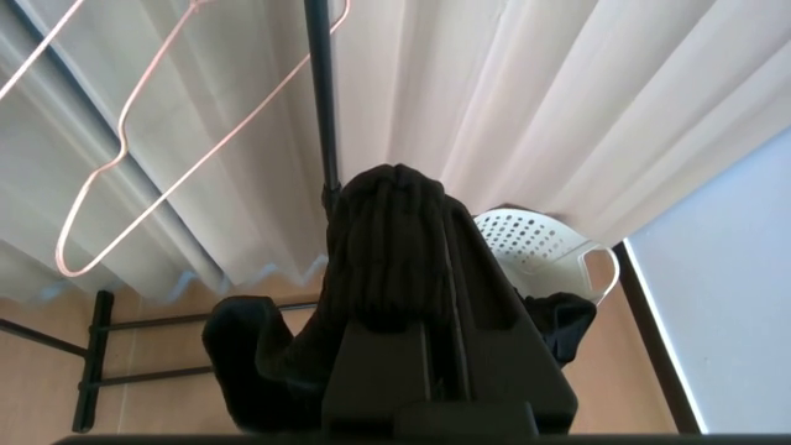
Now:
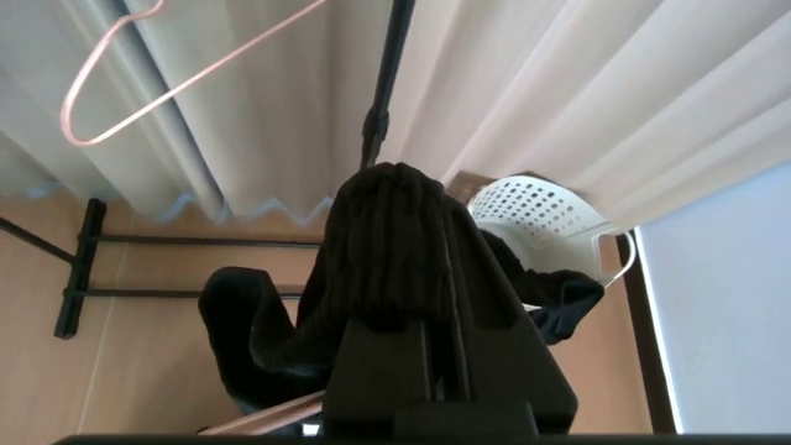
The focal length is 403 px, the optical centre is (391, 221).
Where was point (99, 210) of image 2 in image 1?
[107, 301]
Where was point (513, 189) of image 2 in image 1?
[494, 222]
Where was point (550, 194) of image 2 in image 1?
[531, 222]
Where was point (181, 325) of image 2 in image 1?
[194, 401]
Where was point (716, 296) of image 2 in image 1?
[711, 296]
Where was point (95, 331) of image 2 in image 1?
[112, 422]
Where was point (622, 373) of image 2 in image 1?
[639, 388]
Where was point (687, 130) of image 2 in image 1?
[638, 146]
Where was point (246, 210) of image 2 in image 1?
[245, 278]
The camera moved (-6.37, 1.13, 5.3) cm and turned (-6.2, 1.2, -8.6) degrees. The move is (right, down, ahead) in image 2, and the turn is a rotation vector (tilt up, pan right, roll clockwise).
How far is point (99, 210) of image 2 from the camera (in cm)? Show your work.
Match in image 1: (107, 301)
Lens distortion: small
Without the rotation = (107, 301) rotated by (6.2, -1.2, 8.6) degrees = (91, 214)
Shift in x = 91 - 99 = -8 px, too small to triangulate
Estimated depth ≈ 123.2 cm
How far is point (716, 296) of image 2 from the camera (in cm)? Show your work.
Match in image 1: (711, 296)
Lens distortion: small
Without the rotation = (711, 296) rotated by (6.2, -1.2, 8.6) degrees = (680, 295)
Shift in x = 680 - 716 = -36 px
Pixels from centre = 680 - 391 = 289 px
Depth = (focal length × move right - pixels from centre × move ahead) / shift = (403 × (-6.37) - 289 × 5.3) / (-36) = (-2567.11 - 1531.7) / (-36) = -4098.81 / (-36) = 113.9 cm
